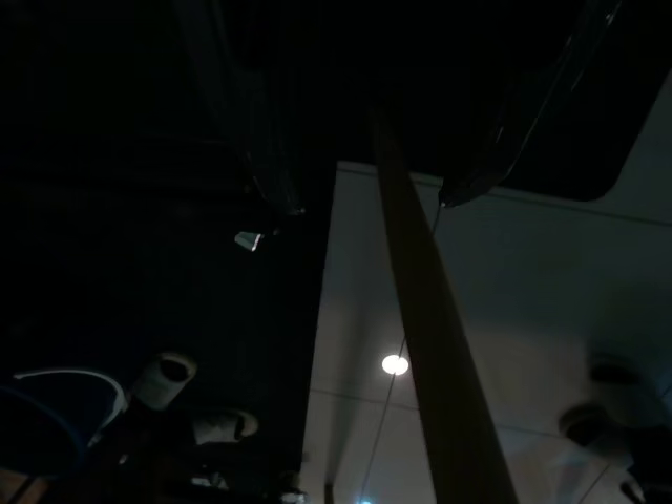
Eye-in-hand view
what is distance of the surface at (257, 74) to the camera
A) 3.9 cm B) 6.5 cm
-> B
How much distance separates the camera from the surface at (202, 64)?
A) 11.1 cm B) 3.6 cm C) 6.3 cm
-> C
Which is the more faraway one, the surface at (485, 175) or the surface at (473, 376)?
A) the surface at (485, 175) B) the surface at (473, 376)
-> A
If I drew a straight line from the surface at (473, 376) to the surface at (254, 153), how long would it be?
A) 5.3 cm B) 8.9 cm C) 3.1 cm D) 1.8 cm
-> A
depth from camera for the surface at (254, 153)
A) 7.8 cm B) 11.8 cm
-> A
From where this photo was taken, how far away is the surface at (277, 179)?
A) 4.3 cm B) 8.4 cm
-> B
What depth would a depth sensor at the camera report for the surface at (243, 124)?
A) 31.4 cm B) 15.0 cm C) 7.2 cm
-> C
